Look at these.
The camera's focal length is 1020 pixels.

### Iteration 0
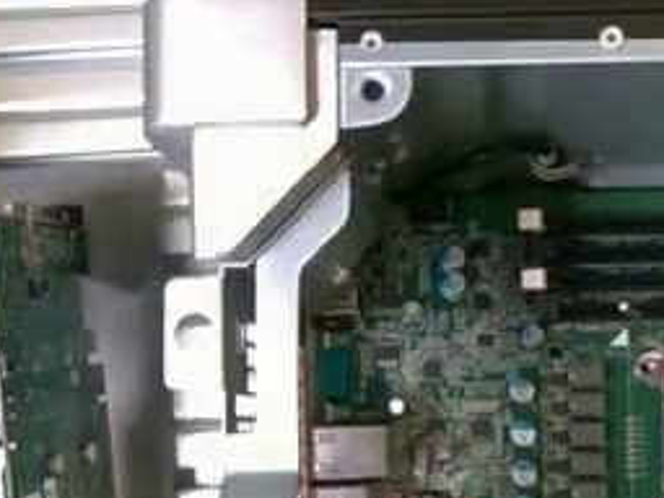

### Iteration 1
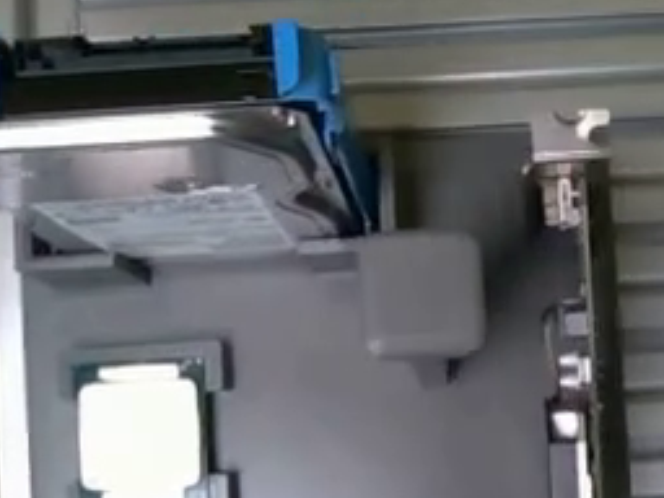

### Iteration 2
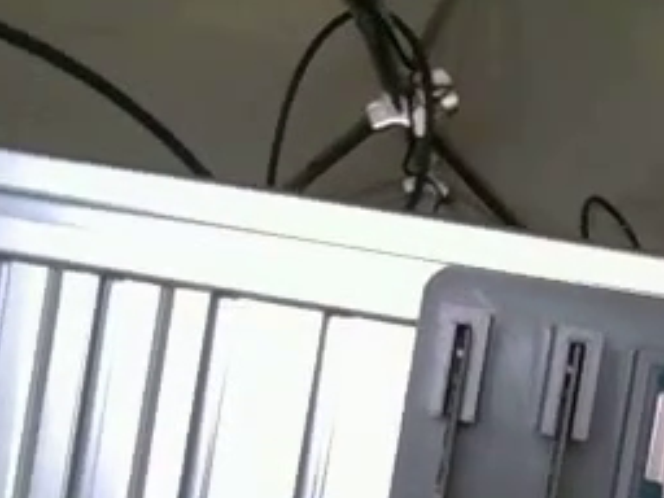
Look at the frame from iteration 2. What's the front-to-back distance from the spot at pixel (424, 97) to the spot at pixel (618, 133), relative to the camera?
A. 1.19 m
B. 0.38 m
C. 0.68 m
B
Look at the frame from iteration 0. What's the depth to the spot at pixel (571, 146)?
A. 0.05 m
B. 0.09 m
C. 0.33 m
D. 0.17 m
C
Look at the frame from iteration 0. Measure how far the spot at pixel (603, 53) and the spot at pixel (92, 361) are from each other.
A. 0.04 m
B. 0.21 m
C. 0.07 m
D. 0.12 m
B
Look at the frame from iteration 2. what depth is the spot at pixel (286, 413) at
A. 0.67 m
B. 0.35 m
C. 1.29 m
B
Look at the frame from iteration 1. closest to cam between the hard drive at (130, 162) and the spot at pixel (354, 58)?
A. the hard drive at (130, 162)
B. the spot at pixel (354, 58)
A
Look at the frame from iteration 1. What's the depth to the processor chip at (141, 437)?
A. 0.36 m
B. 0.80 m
A
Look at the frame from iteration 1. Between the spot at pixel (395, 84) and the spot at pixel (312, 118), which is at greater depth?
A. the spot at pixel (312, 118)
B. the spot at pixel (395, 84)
B
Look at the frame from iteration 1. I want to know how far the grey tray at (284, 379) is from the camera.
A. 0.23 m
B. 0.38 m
B
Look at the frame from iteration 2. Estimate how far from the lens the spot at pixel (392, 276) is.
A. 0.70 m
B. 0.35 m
B
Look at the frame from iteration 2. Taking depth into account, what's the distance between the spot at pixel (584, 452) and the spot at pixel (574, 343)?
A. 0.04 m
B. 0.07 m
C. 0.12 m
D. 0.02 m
A
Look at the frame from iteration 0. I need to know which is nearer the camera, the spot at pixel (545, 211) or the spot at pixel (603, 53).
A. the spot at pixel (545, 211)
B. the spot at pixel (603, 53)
B
